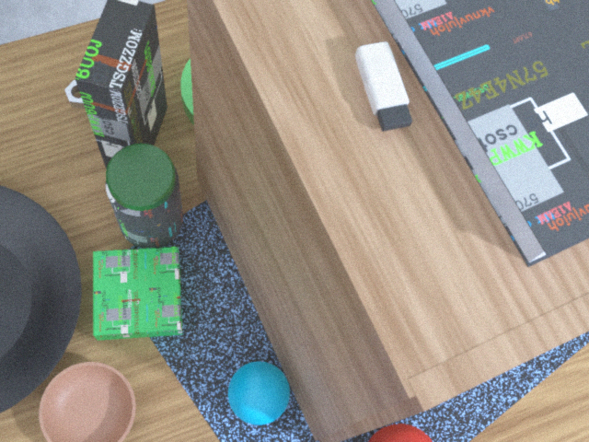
What is the depth value of the jar at pixel (144, 195), in centimeters? Roughly is fine. Answer in JSON.
=> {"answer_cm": 64}
From where this photo was taken, how far away is the ball at pixel (259, 393), in centimeters? Roughly is fine. Answer in JSON.
=> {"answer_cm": 66}
hey which is further back, the point at (242, 243) or the point at (577, 115)
Answer in JSON.
=> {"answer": "point at (242, 243)"}
Is the gap between the camera and the box at pixel (137, 293) smaller than 200 cm? Answer in JSON.
=> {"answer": true}
Work out which of the point at (259, 54) and the point at (39, 281) is closer to the camera. Answer in JSON.
=> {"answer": "point at (259, 54)"}
What's the depth of the point at (170, 285) in this frame, in centimeters? Roughly is fine. Answer in JSON.
=> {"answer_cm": 71}
